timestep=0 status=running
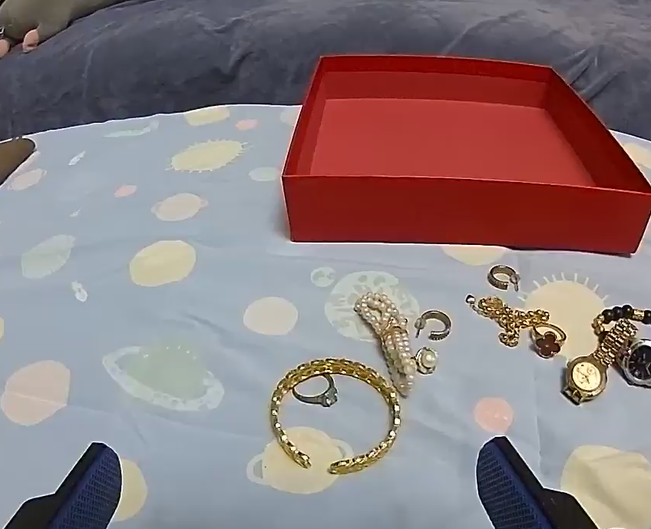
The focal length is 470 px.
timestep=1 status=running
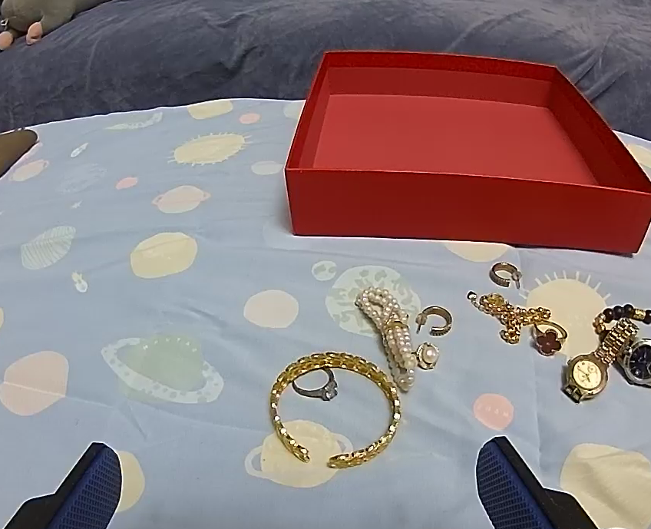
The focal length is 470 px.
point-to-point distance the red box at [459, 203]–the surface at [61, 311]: 25.0 centimeters.
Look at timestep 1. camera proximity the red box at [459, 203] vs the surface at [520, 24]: The red box at [459, 203].
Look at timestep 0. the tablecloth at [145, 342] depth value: 24.7 centimeters.
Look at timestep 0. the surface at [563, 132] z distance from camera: 40.5 centimeters.
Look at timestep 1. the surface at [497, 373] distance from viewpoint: 22.1 centimeters.
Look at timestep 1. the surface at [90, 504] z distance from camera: 8.4 centimeters.
